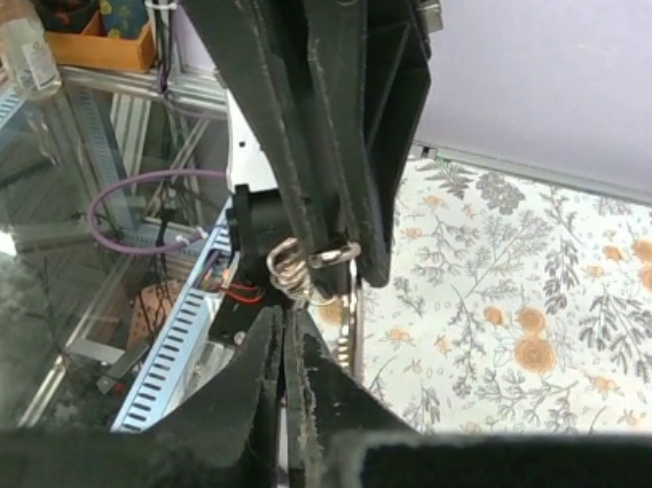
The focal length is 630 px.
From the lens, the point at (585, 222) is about 75 cm away.
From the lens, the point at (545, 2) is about 69 cm away.
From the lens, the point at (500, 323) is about 66 cm away.
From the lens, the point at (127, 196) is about 75 cm away.
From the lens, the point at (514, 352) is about 64 cm away.
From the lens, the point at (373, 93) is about 18 cm away.
